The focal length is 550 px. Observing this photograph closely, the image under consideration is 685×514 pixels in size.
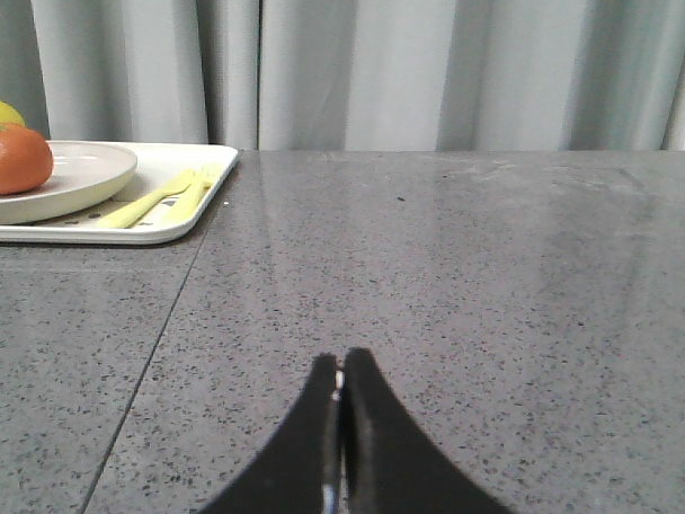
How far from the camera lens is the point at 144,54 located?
64.7 cm

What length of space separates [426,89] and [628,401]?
1.630 ft

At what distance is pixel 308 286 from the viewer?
1.173ft

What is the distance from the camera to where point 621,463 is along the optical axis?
0.745 ft

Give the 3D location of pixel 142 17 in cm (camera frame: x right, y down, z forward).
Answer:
(-22.8, -27.3, 62.9)

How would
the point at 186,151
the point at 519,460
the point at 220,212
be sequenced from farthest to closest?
the point at 186,151 → the point at 220,212 → the point at 519,460

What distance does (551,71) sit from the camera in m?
0.683

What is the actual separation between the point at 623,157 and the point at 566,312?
43.8 centimetres

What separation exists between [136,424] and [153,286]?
0.126 m

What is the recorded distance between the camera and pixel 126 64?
659 mm

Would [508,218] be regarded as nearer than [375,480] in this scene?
No

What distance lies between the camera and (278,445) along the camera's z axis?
0.080 meters

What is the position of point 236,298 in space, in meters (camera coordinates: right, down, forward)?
(-0.066, 0.025, 0.343)

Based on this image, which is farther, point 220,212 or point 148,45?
point 148,45

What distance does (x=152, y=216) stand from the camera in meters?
0.456

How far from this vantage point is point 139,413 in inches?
9.72

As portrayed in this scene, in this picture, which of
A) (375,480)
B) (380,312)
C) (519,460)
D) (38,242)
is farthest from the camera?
(38,242)

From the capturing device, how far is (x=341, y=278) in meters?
0.369

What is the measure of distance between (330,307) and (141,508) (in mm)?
159

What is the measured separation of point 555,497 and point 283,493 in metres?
0.178

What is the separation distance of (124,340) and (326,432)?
0.242 m

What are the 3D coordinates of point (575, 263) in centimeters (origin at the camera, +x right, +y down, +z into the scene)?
(16.7, 0.4, 40.1)

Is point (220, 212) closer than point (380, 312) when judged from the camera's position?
No
